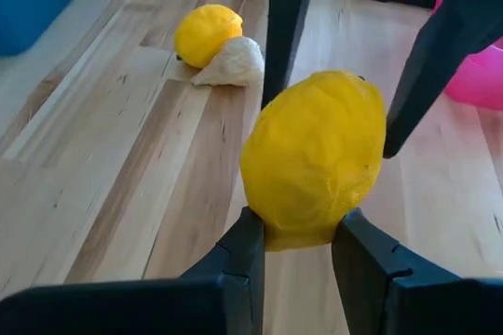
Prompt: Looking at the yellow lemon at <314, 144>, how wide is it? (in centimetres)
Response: Around 4.6 centimetres, I'd say.

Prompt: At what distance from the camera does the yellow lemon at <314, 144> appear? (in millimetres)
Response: Approximately 88 millimetres.

